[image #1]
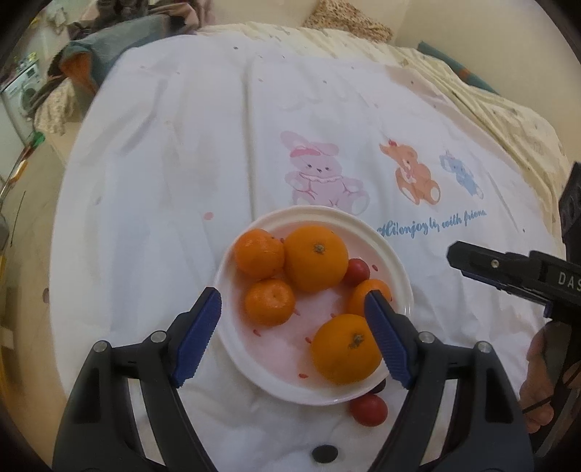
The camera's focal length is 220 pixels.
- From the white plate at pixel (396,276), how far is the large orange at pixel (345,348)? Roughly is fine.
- 113 millimetres.
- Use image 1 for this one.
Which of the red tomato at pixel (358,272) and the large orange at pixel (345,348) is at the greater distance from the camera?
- The red tomato.
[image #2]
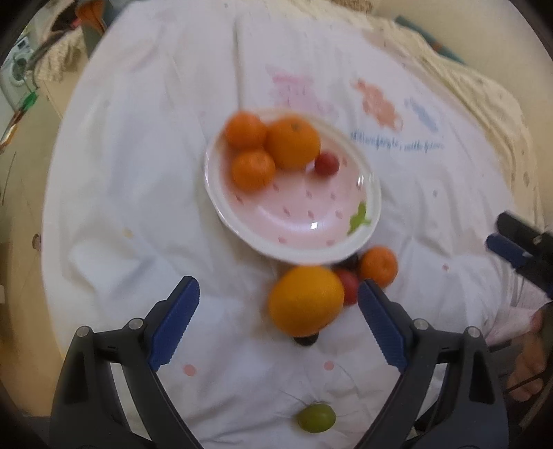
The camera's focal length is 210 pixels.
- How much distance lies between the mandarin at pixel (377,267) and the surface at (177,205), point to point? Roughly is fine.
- 201 millimetres.
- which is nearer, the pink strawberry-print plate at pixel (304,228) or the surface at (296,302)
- The surface at (296,302).
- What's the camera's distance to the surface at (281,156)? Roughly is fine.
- 212 millimetres.
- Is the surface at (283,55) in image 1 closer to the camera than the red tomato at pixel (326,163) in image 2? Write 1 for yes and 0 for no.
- 0
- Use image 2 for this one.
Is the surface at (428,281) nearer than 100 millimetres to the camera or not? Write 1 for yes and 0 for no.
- 0
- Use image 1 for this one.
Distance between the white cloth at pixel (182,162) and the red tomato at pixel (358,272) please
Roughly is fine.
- 246 millimetres.
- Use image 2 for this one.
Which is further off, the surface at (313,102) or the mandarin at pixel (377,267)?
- The surface at (313,102).
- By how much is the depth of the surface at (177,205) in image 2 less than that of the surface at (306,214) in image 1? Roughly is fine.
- 55 millimetres.
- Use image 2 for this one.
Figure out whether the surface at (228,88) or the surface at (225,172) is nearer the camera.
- The surface at (225,172).
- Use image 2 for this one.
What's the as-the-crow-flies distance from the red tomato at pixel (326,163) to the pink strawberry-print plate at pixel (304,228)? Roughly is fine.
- 79 millimetres.
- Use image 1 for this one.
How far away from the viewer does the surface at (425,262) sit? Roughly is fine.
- 248 millimetres.
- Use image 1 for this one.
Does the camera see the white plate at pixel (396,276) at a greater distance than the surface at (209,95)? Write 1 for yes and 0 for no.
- 0
